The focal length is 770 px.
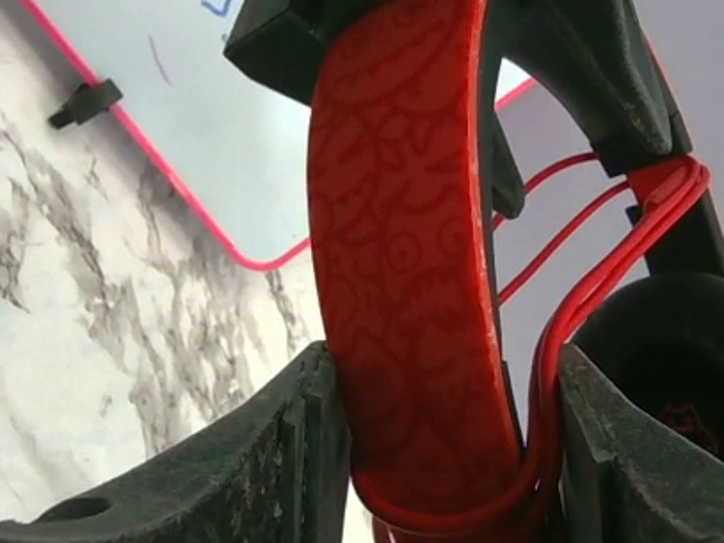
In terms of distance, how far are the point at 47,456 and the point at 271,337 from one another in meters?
0.194

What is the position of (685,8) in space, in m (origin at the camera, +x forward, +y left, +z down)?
(0.511, -0.227, -0.185)

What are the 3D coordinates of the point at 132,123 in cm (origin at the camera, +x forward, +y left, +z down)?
(49.2, 13.6, -9.0)

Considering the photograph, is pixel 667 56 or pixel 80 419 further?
pixel 667 56

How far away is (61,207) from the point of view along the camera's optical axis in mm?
479

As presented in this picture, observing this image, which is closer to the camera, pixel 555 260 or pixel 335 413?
pixel 335 413

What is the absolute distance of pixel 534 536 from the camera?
120mm

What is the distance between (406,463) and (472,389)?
0.018m

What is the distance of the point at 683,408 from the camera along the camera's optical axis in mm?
201

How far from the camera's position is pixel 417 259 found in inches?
4.66

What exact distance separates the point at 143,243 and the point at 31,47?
132mm

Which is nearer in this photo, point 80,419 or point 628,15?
point 628,15

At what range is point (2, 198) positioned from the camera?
45.1cm

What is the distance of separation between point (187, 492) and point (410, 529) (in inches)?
2.10

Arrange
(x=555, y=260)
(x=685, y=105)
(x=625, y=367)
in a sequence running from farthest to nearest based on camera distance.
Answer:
(x=555, y=260), (x=685, y=105), (x=625, y=367)

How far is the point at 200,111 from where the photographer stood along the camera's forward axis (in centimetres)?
50.0

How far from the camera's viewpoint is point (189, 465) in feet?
0.295

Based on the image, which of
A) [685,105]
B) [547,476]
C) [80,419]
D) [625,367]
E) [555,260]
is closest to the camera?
[547,476]

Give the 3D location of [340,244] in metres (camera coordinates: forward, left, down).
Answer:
(0.126, 0.003, -0.004)

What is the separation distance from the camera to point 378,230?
122 millimetres

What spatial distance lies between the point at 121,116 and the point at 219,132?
0.058 metres

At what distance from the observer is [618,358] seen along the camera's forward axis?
21.3 centimetres

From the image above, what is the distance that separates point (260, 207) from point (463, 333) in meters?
0.429
